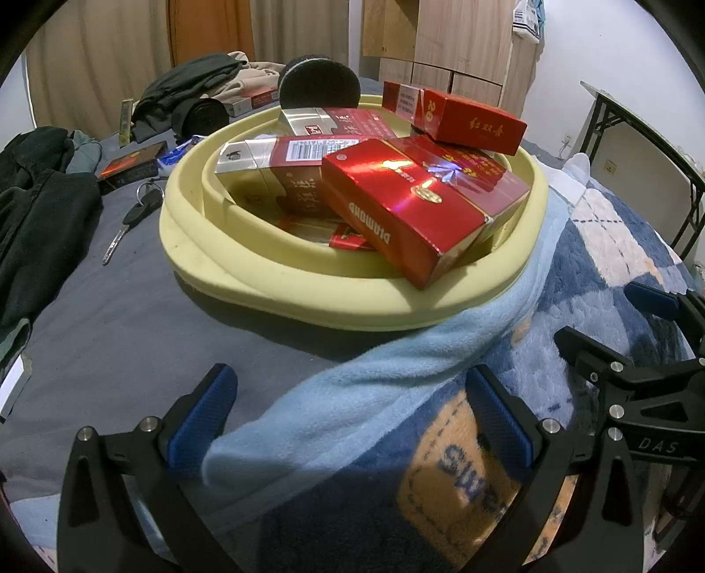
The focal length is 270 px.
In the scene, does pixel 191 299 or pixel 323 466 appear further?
pixel 191 299

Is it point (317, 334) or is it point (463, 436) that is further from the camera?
point (317, 334)

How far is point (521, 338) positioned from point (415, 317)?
0.217ft

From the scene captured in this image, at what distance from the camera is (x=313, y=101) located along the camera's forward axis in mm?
157

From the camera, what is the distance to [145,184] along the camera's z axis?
0.191 meters

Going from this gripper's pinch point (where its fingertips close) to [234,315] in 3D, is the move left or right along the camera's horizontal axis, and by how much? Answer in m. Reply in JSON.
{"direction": "left", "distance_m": 0.056}

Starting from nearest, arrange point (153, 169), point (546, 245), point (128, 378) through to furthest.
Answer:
point (128, 378) → point (546, 245) → point (153, 169)

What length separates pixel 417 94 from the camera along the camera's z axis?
0.301ft

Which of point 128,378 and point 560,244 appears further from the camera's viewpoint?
point 560,244

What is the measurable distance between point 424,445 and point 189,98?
48.3cm

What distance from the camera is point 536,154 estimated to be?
250mm

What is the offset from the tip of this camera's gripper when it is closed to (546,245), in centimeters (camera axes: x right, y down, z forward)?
(13.1, -6.5, 1.2)

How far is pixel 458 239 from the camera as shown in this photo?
75 millimetres

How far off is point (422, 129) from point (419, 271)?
0.068m

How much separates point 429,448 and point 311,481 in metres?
0.044

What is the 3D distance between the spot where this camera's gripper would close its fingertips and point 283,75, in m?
0.190

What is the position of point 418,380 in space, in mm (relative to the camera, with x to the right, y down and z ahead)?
(25, 32, 91)

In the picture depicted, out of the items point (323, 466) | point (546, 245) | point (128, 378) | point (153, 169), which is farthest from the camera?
point (153, 169)

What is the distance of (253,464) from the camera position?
0.238 ft

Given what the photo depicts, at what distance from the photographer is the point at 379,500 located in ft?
0.244

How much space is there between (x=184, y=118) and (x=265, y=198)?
216 millimetres

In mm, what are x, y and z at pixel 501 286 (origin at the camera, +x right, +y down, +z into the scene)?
(64, -2, 101)

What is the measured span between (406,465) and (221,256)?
107mm

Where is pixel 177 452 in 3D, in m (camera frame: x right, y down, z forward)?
(-0.049, 0.046, 0.056)

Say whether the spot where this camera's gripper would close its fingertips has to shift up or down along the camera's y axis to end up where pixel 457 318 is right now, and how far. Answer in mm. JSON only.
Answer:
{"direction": "up", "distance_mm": 25}

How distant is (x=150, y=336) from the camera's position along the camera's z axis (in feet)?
0.371

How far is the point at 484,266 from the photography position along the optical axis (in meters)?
0.099
